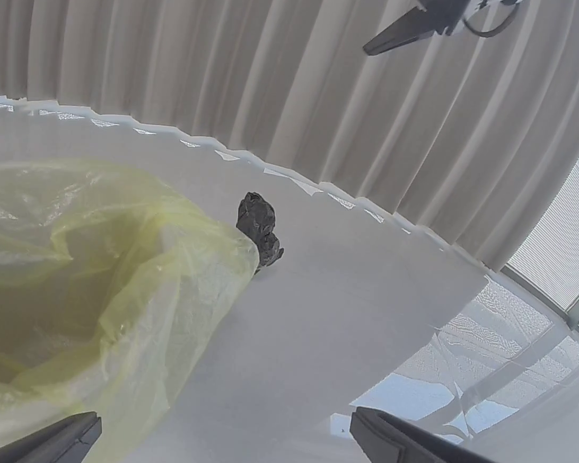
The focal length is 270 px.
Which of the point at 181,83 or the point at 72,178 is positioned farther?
the point at 181,83

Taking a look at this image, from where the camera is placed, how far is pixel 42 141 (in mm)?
706

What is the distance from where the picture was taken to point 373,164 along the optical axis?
1214 millimetres

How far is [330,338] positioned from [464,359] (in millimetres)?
441

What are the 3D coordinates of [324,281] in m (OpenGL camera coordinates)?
(0.085, -0.116, -0.654)

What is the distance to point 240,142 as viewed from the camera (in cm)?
118.9

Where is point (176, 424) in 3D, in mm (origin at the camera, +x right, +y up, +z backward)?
(-125, -229, -253)

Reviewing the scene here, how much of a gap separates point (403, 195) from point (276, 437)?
1.171m

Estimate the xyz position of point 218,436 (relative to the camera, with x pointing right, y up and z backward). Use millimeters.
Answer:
(-74, -247, -265)

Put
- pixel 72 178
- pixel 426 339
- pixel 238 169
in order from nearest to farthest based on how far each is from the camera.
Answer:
pixel 72 178
pixel 426 339
pixel 238 169

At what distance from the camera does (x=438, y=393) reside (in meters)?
0.500

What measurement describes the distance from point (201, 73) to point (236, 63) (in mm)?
150

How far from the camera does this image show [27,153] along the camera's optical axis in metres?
0.607

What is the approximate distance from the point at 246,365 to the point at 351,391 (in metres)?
0.189

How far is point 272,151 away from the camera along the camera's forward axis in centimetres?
118.4

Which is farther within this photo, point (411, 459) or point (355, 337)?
point (355, 337)

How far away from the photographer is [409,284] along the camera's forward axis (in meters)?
0.842

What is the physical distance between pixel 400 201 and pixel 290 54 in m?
0.782

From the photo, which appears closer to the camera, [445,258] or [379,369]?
[379,369]

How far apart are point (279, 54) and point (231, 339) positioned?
3.568 feet

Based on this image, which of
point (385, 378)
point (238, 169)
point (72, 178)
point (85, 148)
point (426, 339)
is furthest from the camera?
point (238, 169)

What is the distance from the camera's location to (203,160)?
1.018 metres

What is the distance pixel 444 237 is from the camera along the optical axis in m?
1.313
